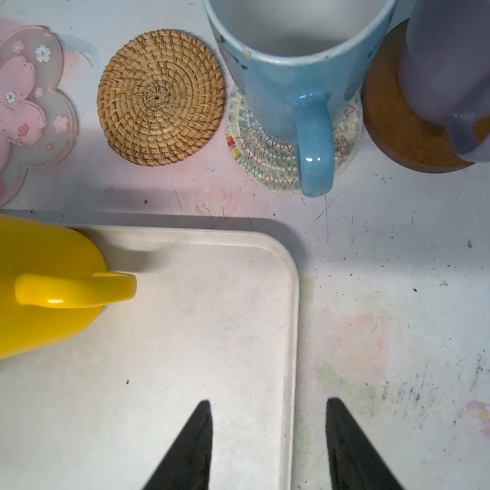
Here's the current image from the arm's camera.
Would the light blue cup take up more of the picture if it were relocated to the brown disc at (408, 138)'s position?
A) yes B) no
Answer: B
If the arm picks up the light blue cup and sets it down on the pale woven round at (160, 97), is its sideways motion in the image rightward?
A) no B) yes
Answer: A
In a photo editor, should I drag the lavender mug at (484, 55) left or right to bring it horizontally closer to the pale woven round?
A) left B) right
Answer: A
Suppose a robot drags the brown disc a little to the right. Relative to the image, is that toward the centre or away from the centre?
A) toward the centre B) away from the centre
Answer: B
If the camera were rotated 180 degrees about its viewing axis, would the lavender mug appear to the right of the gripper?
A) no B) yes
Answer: A
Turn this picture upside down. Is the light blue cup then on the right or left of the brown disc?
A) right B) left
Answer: A
